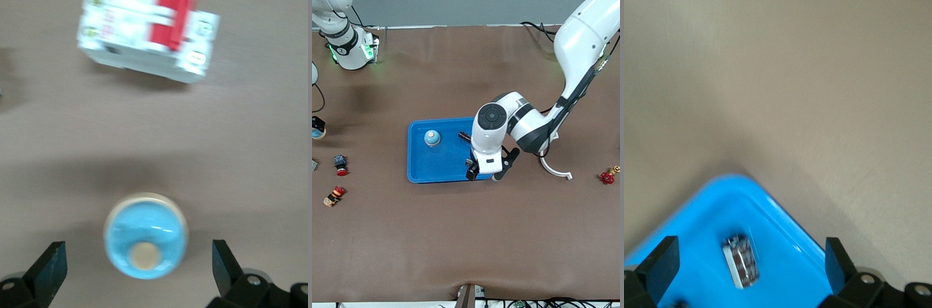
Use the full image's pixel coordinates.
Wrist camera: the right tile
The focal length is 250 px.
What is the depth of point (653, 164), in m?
0.255
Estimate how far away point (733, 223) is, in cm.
26.4
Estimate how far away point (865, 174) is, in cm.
26.7
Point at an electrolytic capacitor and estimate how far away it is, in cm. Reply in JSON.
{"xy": [740, 260], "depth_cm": 25.8}
